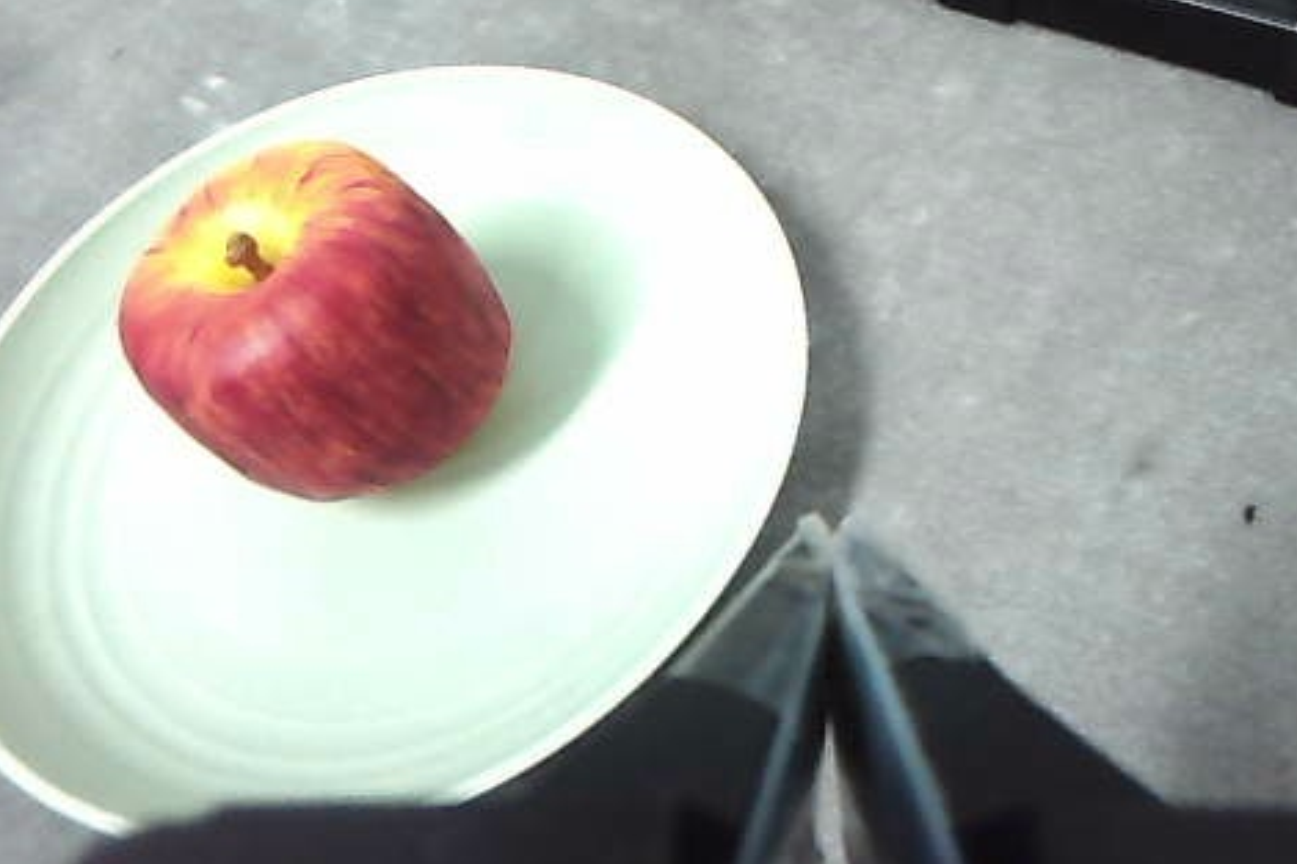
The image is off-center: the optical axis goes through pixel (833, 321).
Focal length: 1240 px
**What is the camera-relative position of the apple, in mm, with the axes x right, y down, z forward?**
(-97, -1, 233)

